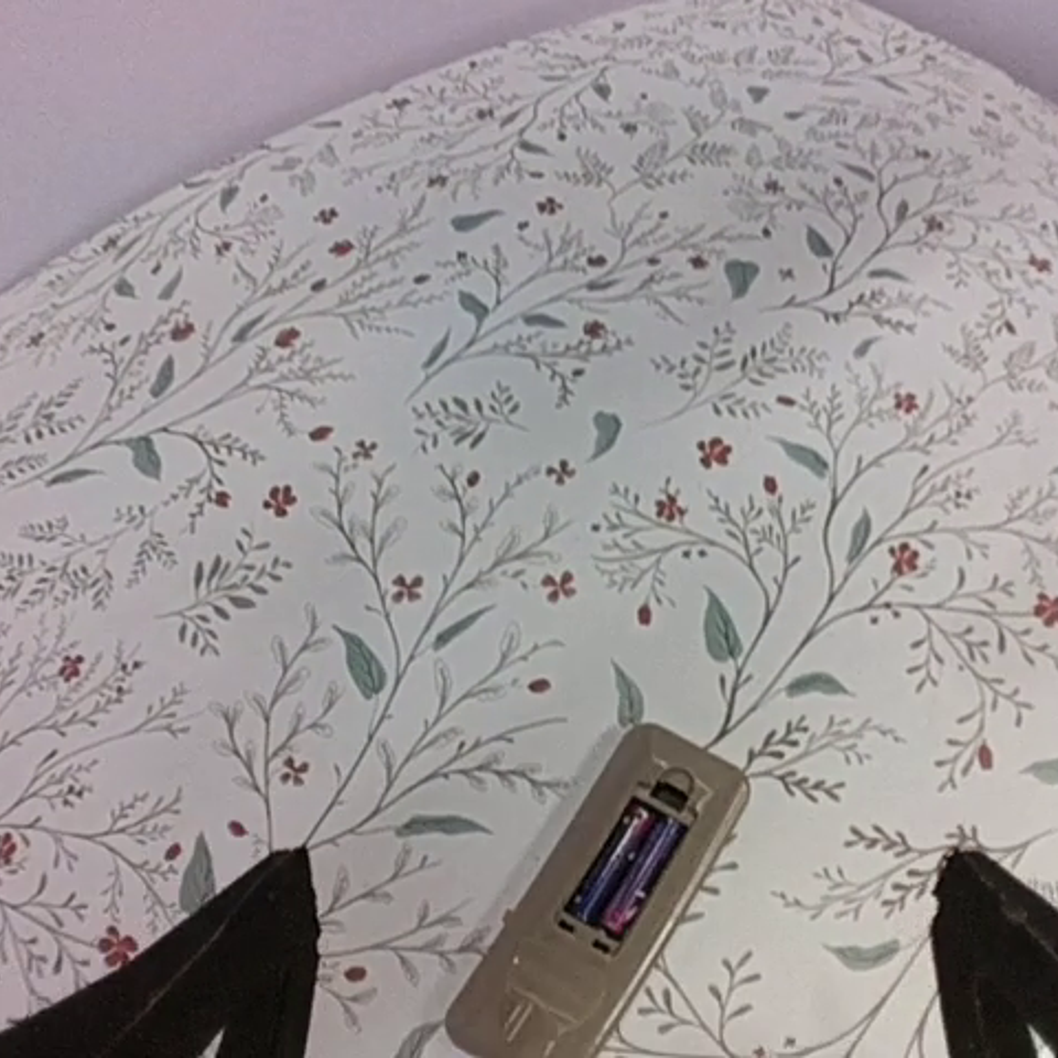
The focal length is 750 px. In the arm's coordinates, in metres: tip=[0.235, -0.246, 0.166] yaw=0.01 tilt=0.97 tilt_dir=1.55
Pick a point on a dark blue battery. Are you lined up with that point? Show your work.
Dark blue battery: pixel (660, 847)
Going straight down, the gripper lands at: (609, 909)
Gap right in the image ≈ 0.016 m
Gap up in the image ≈ 0.021 m
Image right, in the arm's axes = (cos(yaw), sin(yaw)) = (cos(0.01), sin(0.01)) = (1.000, 0.010)
Image up, in the arm's axes = (-sin(yaw), cos(yaw)) = (-0.010, 1.000)
Move = gap right × image right + gap up × image up = 0.016 × (1.000, 0.010) + 0.021 × (-0.010, 1.000) = (0.016, 0.021) m
New position = tip + move = (0.235, -0.246) + (0.016, 0.021) = (0.251, -0.225) m
Length of the move = √(0.016² + 0.021²) = 0.026 m
Lined up (within 0.02 m)? 0.026 ≥ 0.02, so no
